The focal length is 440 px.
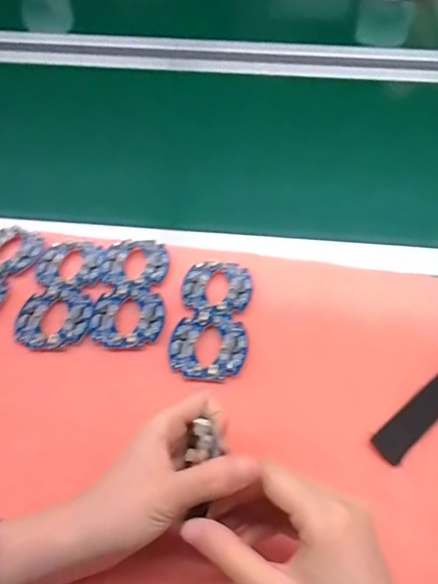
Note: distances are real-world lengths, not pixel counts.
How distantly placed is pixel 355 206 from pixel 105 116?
0.629 m

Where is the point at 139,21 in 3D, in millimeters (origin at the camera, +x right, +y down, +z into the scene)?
(-253, -859, 1385)

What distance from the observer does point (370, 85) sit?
3.153 ft

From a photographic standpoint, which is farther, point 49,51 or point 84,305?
point 49,51

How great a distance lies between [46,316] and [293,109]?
2.677ft

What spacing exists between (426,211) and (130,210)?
0.733 metres

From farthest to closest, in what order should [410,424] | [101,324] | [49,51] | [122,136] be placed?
[122,136]
[49,51]
[101,324]
[410,424]

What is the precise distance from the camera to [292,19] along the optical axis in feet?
4.342

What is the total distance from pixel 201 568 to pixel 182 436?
0.083 metres

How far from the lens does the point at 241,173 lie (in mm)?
1104

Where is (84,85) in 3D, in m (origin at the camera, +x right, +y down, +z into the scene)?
(-0.273, -0.421, 0.888)

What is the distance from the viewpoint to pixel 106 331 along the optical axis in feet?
1.260

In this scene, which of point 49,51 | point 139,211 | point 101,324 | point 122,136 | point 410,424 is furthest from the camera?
point 139,211

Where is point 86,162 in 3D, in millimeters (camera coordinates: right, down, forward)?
(-312, -305, 1026)

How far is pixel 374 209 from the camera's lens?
1.084 m

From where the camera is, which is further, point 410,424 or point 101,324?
point 101,324

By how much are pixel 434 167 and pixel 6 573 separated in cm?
107.6

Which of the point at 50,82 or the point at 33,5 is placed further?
the point at 33,5

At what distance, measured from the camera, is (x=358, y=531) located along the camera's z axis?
0.693 feet

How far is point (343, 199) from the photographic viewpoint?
3.589 feet

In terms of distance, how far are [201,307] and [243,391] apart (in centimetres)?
9.0

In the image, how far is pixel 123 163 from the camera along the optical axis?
1.062 meters

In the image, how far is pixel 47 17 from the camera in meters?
1.144
